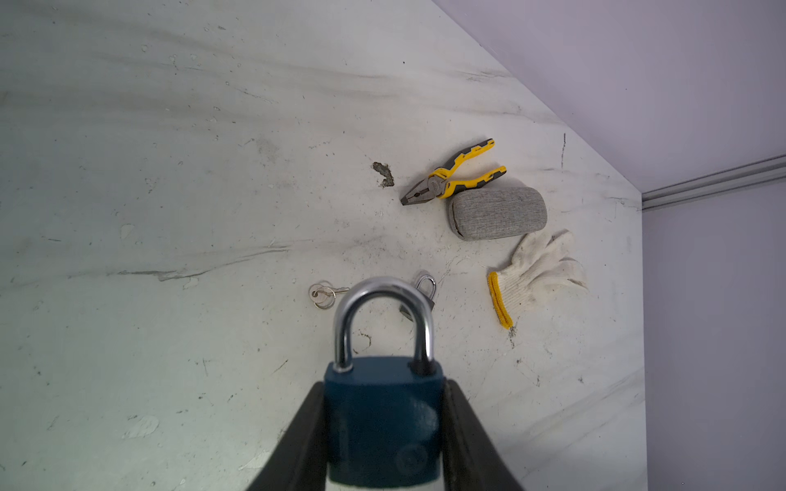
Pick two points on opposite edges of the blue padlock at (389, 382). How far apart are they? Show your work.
Actual span ≈ 3.6 cm
Opposite edges: (324, 382), (443, 382)
Apparent span = 443 − 324 = 119 px
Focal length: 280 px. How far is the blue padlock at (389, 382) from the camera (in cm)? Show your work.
Depth = focal length × actual span ÷ apparent span = 280 × 3.6 ÷ 119 = 8.5 cm
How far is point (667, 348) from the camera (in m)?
0.518
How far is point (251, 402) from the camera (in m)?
0.220
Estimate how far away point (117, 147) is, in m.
0.208
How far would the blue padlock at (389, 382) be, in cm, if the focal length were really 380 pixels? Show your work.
Depth = focal length × actual span ÷ apparent span = 380 × 3.6 ÷ 119 = 11.5 cm
